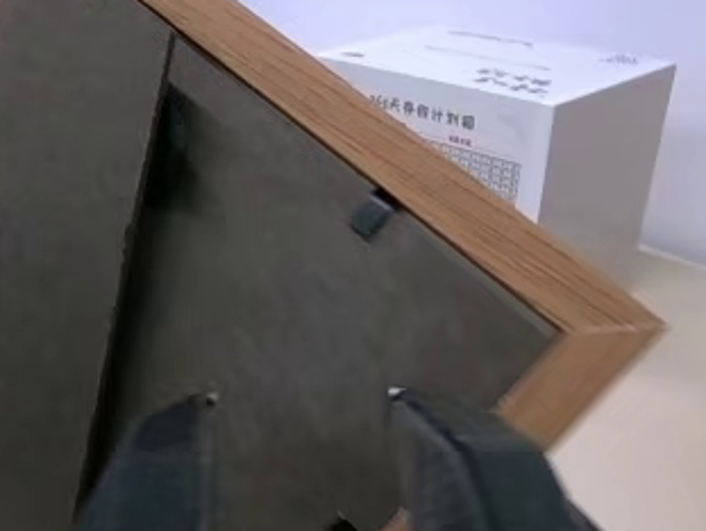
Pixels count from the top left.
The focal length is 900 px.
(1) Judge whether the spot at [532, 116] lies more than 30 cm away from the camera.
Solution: yep
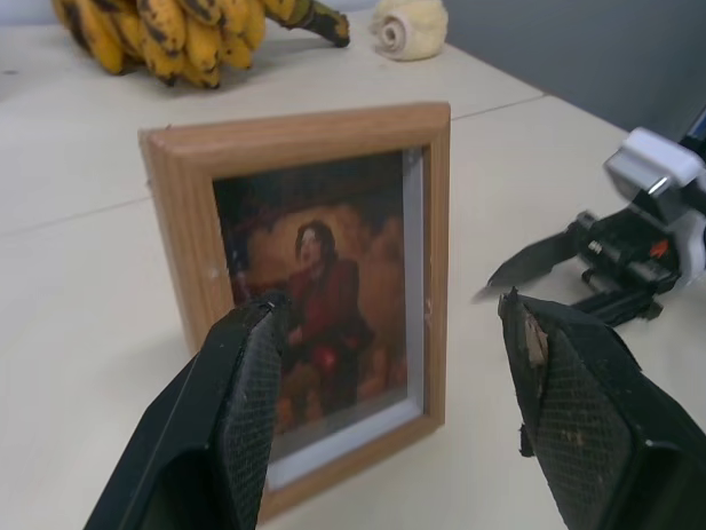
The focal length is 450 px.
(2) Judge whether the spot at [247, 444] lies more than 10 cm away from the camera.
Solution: nope
